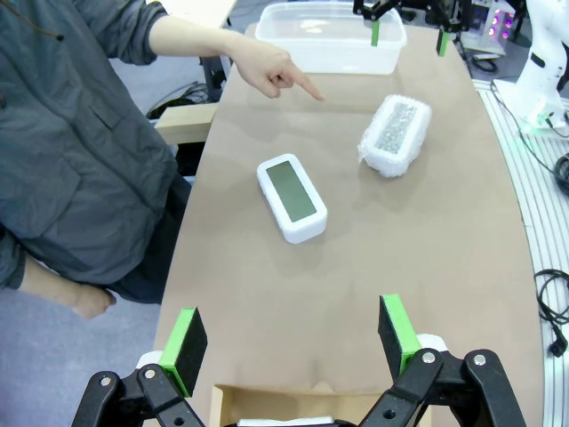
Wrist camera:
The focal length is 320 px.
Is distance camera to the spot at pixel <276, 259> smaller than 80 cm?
Yes.
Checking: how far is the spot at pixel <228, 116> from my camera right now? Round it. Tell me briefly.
Looks like 64 cm.
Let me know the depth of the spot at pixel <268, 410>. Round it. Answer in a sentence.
That's 38 cm.
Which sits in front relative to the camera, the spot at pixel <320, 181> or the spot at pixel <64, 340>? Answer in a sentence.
The spot at pixel <320, 181> is nearer.
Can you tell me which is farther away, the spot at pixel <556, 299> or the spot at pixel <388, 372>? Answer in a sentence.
I'd go with the spot at pixel <556, 299>.
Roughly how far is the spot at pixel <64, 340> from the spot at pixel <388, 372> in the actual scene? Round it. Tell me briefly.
Around 167 cm, point to point.
